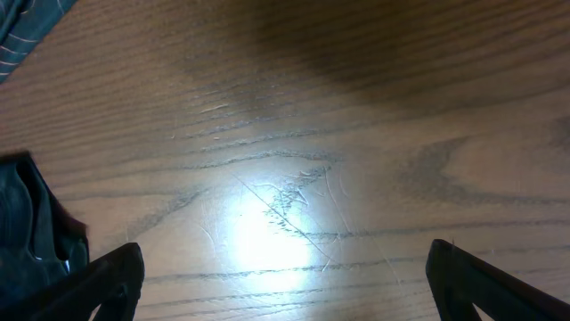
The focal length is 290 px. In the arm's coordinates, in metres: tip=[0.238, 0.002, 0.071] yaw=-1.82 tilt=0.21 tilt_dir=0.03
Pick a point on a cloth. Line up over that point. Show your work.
Cloth: at (30, 17)
Where the gripper would land: (291, 184)
Gap right in the image: about -0.148 m
Gap up in the image: about 0.096 m
Image right, in the arm's axes = (cos(yaw), sin(yaw)) = (cos(-1.82), sin(-1.82)) = (-0.247, -0.969)
Image up, in the arm's axes = (-sin(yaw), cos(yaw)) = (0.969, -0.247)
Move = gap right * image right + gap up * image up = -0.148 * (-0.247, -0.969) + 0.096 * (0.969, -0.247) = (0.130, 0.120) m
Target = tip + move = (0.238, 0.002) + (0.130, 0.120) = (0.368, 0.122) m
Length of the move = sqrt(0.130^2 + 0.120^2) = 0.177 m
Already lined up (within 0.02 m)? 0.177 >= 0.02, so no
